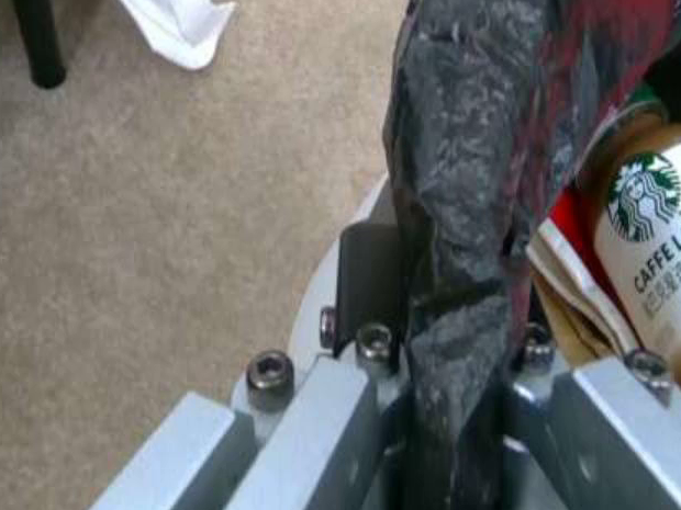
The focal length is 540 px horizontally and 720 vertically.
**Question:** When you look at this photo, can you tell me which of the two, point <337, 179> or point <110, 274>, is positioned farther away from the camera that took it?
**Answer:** point <337, 179>

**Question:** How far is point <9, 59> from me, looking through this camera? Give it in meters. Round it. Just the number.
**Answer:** 0.43

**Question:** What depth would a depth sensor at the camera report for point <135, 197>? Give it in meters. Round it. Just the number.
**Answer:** 0.42

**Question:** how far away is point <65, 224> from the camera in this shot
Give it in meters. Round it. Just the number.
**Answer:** 0.40

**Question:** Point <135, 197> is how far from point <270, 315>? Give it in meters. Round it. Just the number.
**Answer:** 0.13

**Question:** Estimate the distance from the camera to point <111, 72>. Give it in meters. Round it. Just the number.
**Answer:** 0.45

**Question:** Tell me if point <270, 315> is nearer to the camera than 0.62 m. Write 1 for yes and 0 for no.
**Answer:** 1

